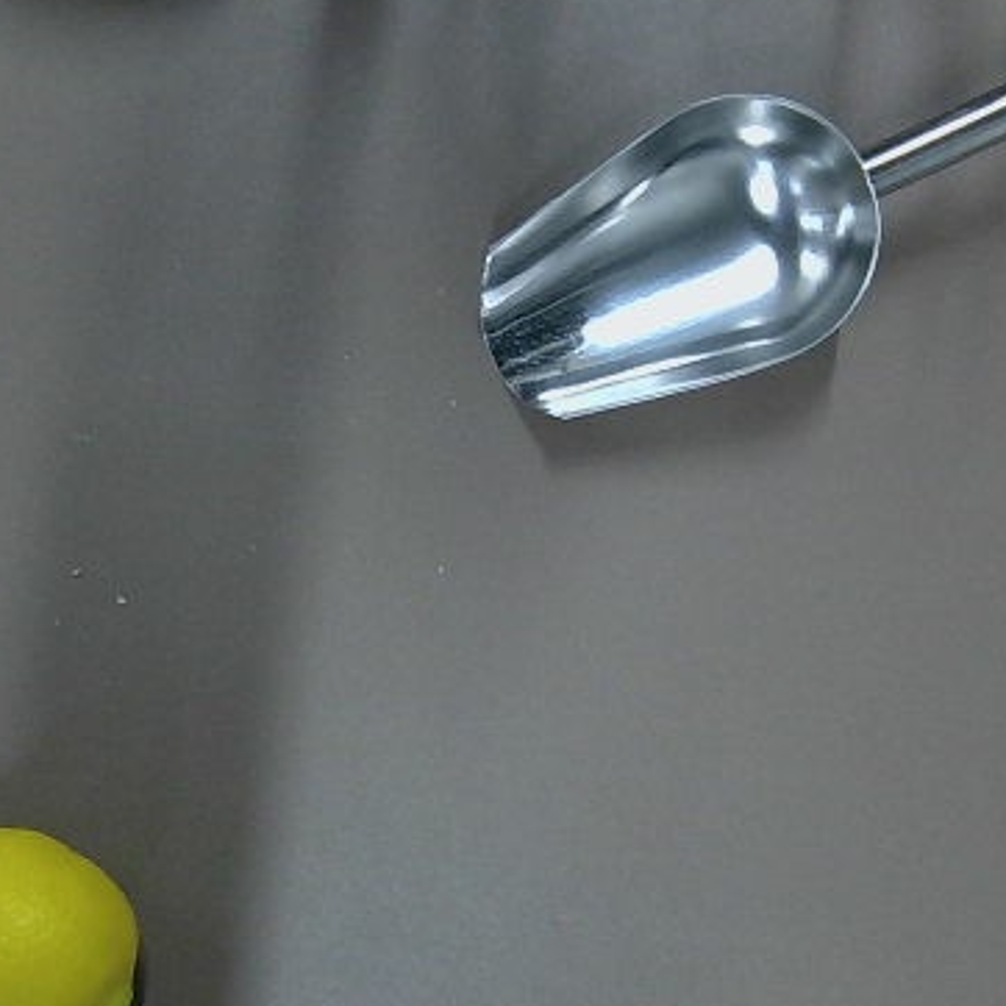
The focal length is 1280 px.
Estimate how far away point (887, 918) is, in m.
0.492
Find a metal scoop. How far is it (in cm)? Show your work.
Pixel: (715, 248)
Edges: (725, 98), (860, 299)
Size in pixels = √((860 - 725)² + (299 - 98)²) = 242 px
Physical size ≈ 8.7 cm
Distance from the camera = focal length · physical size / size in pixels = 1280 · 8.7 / 242 = 46.0 cm
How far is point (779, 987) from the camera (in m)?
0.488
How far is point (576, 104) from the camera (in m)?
0.501
